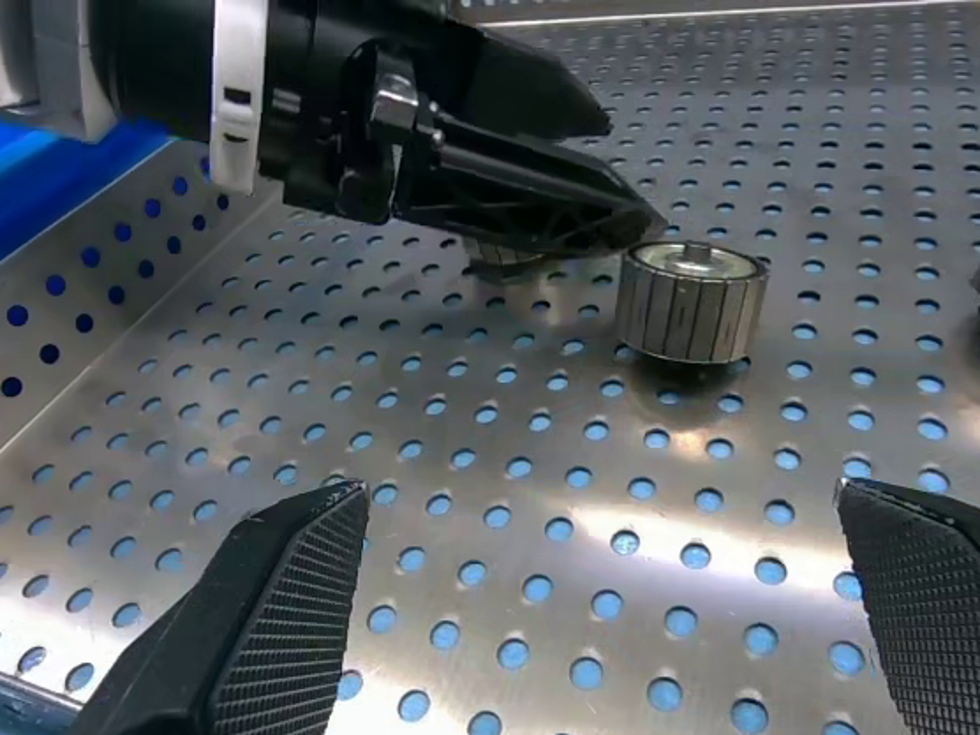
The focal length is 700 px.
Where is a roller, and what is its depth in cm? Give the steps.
Pixel: (693, 305)
Edge pixels: (618, 284), (757, 319)
Span in pixels = sqrt((757 - 618)**2 + (319 - 284)**2) = 143 px
True span ~ 3.7 cm
Distance from the camera = focal length * true span / span in pixels = 700 * 3.7 / 143 = 18.1 cm
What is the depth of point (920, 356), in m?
0.19
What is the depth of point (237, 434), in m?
0.21
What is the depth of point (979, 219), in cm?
23.4
